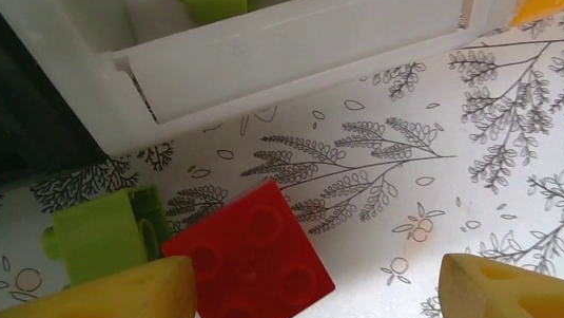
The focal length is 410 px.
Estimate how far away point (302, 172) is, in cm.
14.2
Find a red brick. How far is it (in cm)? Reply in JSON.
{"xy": [249, 265], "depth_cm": 9.8}
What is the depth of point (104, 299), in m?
0.071
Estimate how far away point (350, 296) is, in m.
0.139
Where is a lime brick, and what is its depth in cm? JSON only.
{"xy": [101, 234], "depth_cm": 10.3}
